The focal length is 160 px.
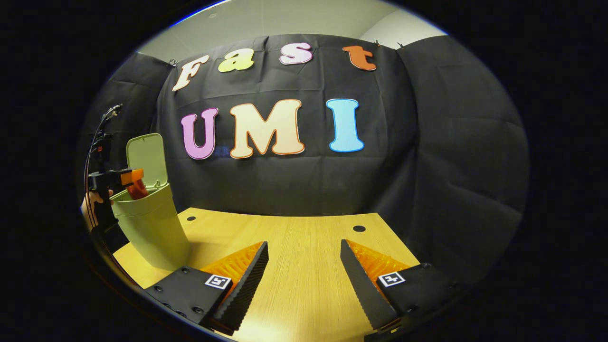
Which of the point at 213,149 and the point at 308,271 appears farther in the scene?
the point at 213,149

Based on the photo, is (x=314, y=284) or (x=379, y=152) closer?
(x=314, y=284)

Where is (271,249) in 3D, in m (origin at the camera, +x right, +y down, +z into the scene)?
(-0.115, 0.305, 0.480)

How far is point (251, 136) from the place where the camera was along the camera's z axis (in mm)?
704

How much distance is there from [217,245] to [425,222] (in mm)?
1041

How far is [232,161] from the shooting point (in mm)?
718

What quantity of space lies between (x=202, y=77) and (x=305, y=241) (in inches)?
48.10

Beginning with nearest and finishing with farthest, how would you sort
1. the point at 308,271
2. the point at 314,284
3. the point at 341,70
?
the point at 314,284 → the point at 308,271 → the point at 341,70

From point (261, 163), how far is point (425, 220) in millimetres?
977

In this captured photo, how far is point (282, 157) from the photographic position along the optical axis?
71.9cm

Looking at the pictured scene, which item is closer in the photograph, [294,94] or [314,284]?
[314,284]

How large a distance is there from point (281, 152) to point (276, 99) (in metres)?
0.32

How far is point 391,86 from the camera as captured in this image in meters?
0.64

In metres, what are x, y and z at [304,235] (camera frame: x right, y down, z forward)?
(0.002, 0.281, 0.577)

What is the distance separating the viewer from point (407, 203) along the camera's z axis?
733 millimetres

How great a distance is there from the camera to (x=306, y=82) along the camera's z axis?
666mm

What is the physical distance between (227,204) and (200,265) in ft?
1.53

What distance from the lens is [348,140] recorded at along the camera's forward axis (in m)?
0.70

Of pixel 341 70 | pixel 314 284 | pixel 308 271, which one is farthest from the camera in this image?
pixel 341 70

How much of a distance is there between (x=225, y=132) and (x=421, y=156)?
3.543 feet

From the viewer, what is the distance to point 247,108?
2.211 ft

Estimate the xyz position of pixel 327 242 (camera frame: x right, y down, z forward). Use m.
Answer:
(0.092, 0.295, 0.522)

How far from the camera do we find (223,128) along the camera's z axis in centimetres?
68.9
